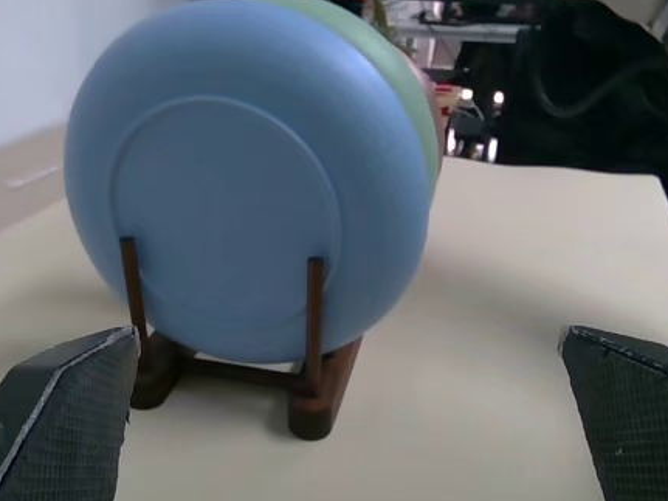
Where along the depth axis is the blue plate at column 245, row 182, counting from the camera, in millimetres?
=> About 261 mm
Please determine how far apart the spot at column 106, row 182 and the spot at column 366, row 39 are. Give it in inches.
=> About 5.2 in
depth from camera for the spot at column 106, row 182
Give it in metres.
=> About 0.275 m
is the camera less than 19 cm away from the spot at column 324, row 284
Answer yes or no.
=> No
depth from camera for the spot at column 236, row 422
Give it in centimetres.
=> About 30.8 cm
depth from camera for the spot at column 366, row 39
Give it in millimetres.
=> About 274 mm
